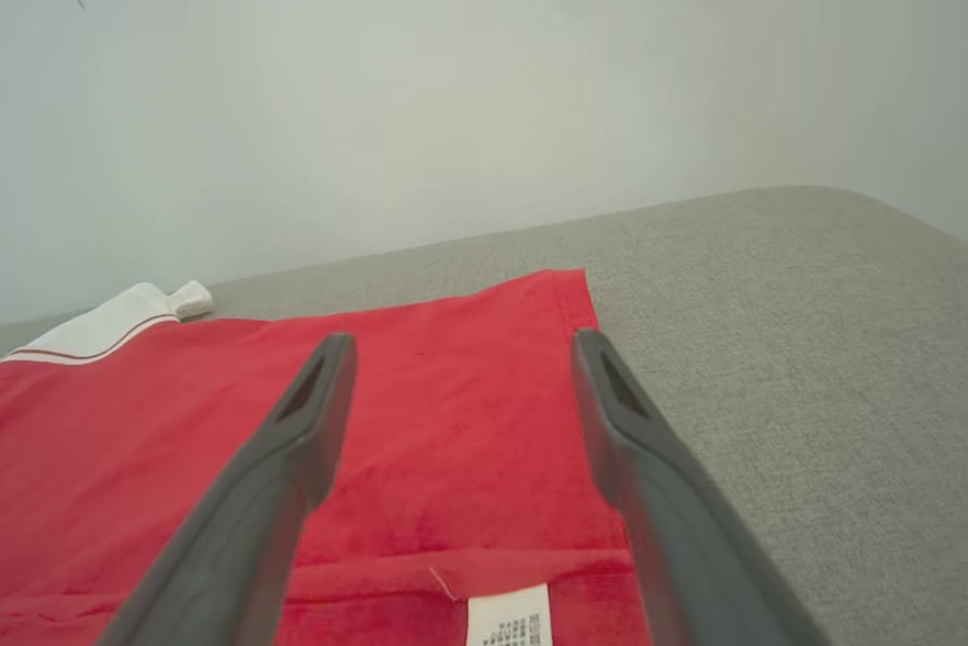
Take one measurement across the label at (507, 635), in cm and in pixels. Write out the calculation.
Actual size ≈ 2.6 cm
Opposite edges: (466, 635), (551, 635)
Size in the image = 551 - 466 = 85 px
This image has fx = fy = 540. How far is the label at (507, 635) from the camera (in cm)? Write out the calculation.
Distance = focal length · actual size / size in the image = 540 · 2.6 / 85 = 16.5 cm
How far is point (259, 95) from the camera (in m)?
0.559
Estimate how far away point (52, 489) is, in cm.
25.4
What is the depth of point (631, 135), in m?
0.594
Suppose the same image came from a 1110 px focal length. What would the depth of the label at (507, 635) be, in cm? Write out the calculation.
Distance = focal length · actual size / size in the image = 1110 · 2.6 / 85 = 34.0 cm
